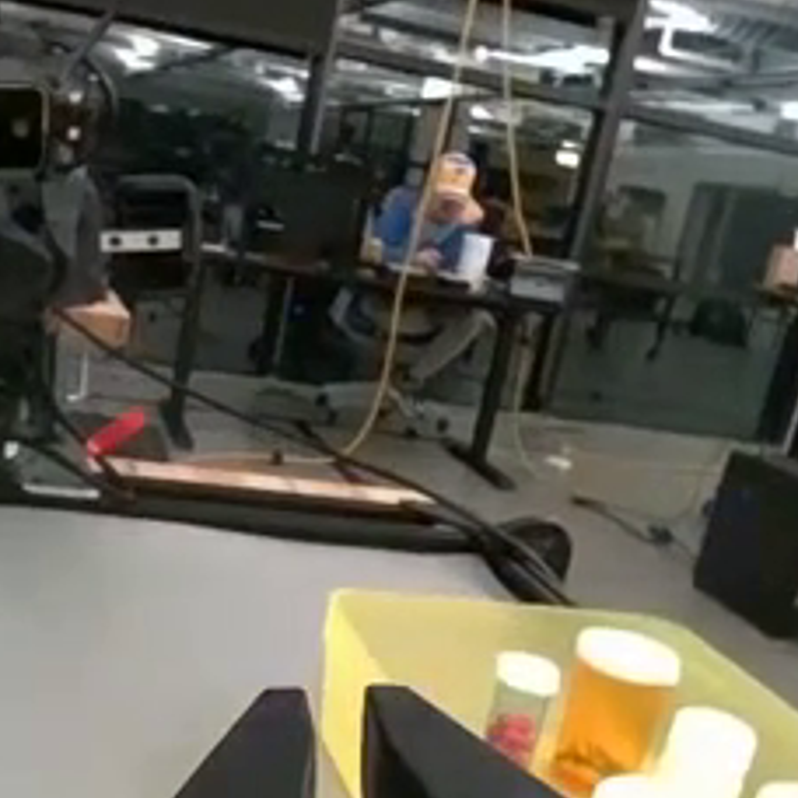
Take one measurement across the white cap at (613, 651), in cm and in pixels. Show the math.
Actual span: about 4.6 cm
Endpoints: (577, 639), (680, 674)
Apparent span = sqrt((680 - 577)^2 + (674 - 639)^2) = 109 px
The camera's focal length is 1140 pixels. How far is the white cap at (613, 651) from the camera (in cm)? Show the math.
Distance from the camera = focal length * actual span / apparent span = 1140 * 4.6 / 109 = 48.1 cm
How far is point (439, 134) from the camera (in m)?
4.862
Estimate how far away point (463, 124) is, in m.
4.875
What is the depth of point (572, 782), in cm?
51.8
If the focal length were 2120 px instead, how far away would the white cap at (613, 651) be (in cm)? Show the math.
Distance from the camera = focal length * actual span / apparent span = 2120 * 4.6 / 109 = 89.5 cm
